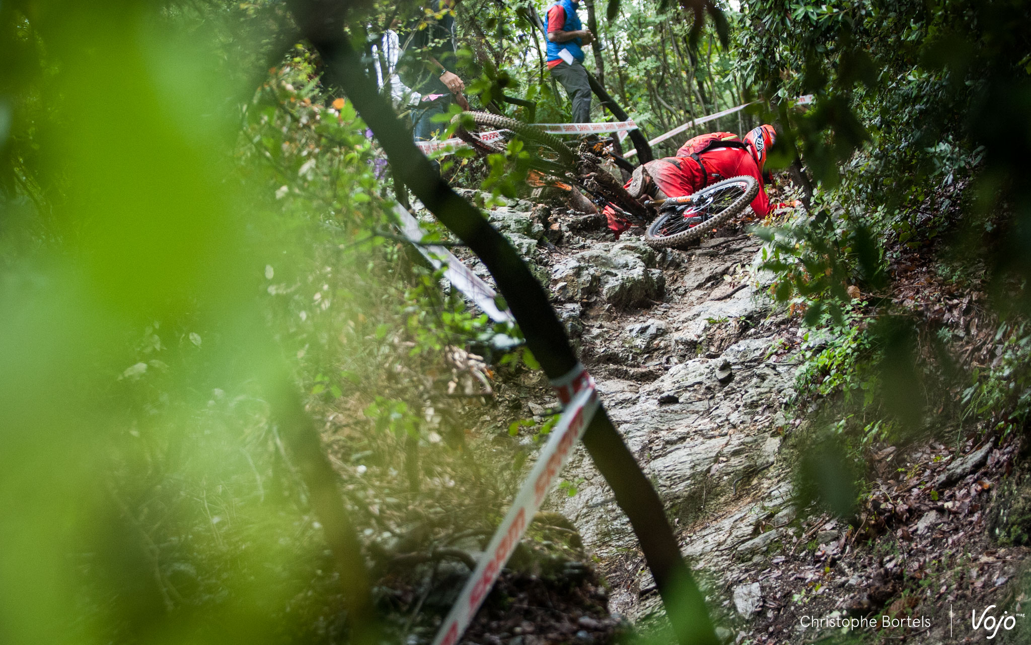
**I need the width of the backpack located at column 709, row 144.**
0.9 feet wide.

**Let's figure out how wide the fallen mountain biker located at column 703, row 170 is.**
I'd estimate 1.9 feet.

